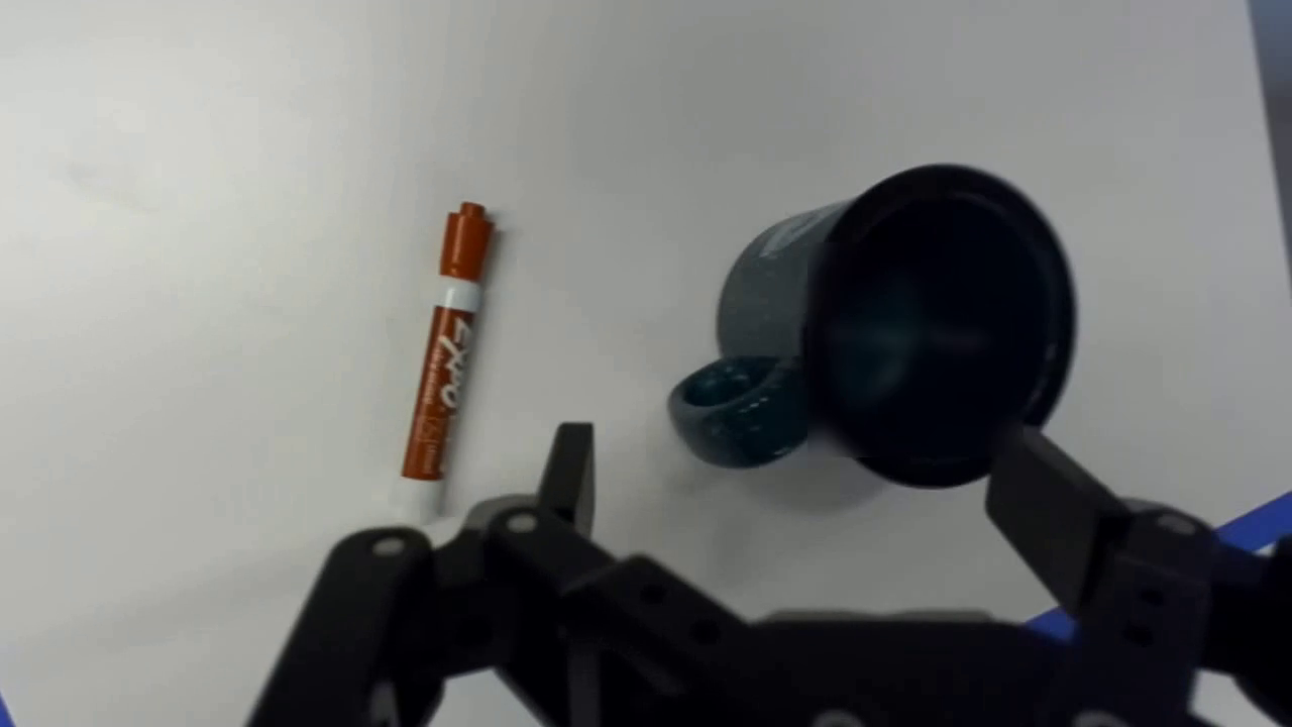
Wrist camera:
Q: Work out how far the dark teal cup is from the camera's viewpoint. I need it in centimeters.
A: approximately 30.0 centimeters
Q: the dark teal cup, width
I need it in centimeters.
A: approximately 12.6 centimeters
